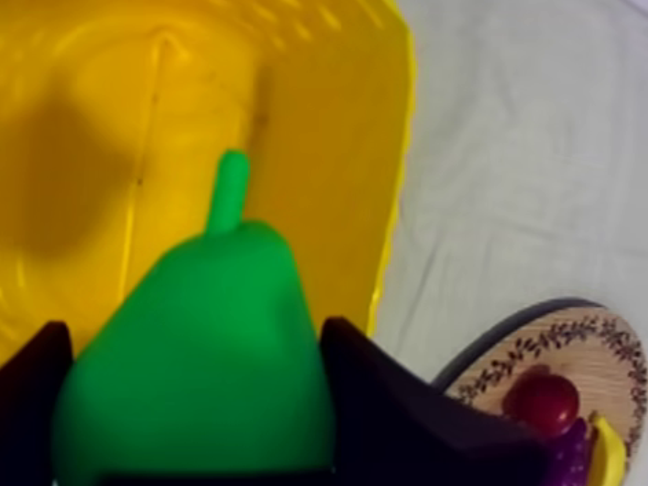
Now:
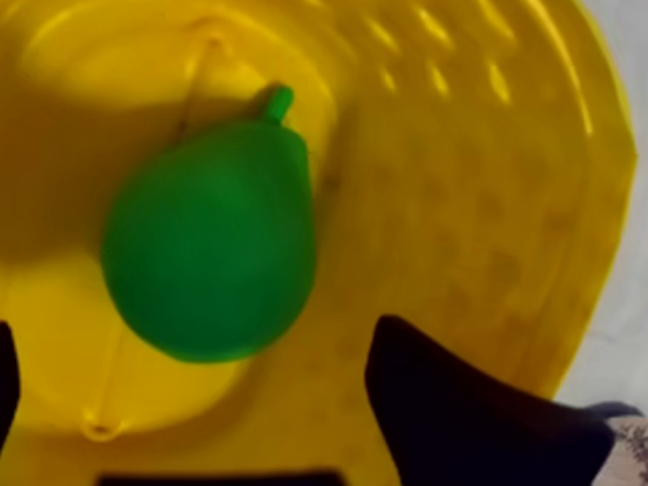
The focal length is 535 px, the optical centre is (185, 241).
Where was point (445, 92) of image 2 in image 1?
[308, 37]
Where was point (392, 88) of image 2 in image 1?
[282, 46]
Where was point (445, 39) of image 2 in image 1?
[293, 2]
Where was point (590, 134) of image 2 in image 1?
[382, 26]
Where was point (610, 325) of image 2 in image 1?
[549, 218]
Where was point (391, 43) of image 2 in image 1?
[271, 16]
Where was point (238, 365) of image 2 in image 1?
hidden
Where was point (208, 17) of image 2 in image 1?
[159, 26]
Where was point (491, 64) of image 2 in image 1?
[322, 8]
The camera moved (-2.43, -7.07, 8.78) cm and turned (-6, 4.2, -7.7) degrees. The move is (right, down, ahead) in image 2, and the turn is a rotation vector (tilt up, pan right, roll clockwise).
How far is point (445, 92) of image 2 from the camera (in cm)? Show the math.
Same point in image 1: (308, 37)
Lens distortion: too large to triangulate
Depth ≈ 14.9 cm
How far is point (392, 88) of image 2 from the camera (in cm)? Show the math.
Same point in image 1: (282, 46)
Lens distortion: too large to triangulate
Depth ≈ 17.0 cm
